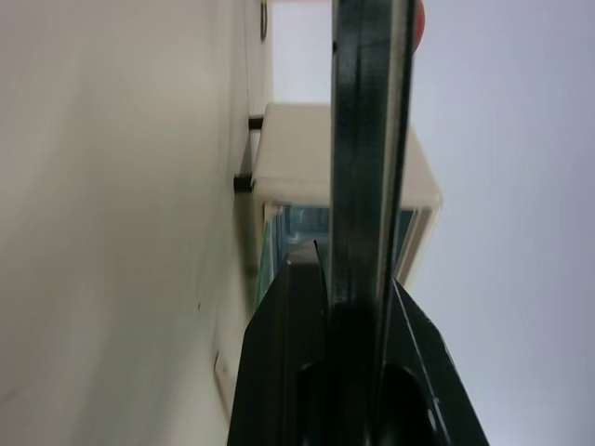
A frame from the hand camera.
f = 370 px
<question>How far does the point at (23, 190) lie from the point of view of this shot?</question>
<answer>3 in</answer>
<question>So is the point at (256, 355) further from the camera than 1.9 in, would you say?</question>
<answer>Yes</answer>
<question>Calculate the distance from the point at (33, 164) to the point at (307, 285).</question>
<answer>2 in</answer>
<question>Give me the depth of the point at (307, 285).</question>
<answer>3 in</answer>
<question>Depth estimate for the point at (8, 391), please.</question>
<answer>3 in</answer>
<question>What's the depth to the point at (33, 164)?</question>
<answer>3 in</answer>
